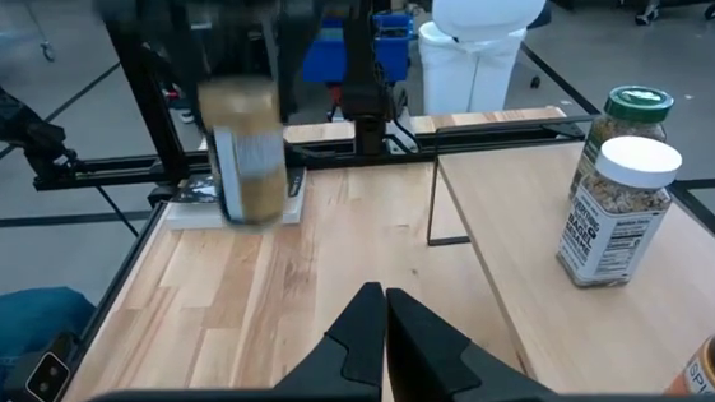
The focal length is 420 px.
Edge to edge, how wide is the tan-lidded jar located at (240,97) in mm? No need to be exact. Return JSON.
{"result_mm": 55}
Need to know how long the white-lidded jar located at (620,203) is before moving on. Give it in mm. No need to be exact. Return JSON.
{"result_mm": 111}
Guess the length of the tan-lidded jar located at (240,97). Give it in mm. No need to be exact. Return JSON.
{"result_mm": 114}
